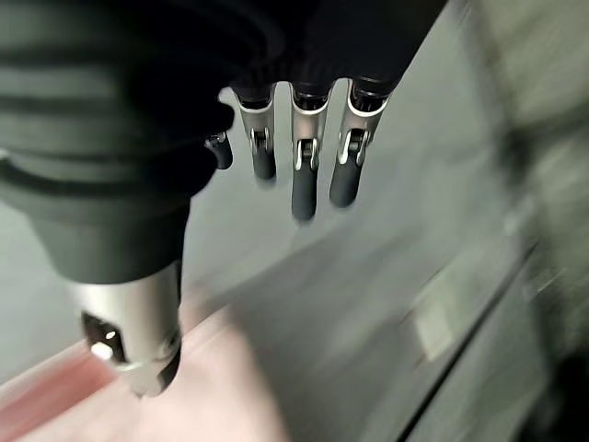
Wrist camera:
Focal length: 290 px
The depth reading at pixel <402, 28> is 80 millimetres.
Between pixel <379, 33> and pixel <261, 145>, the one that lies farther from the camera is pixel <261, 145>.
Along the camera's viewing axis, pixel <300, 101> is 126 millimetres out.
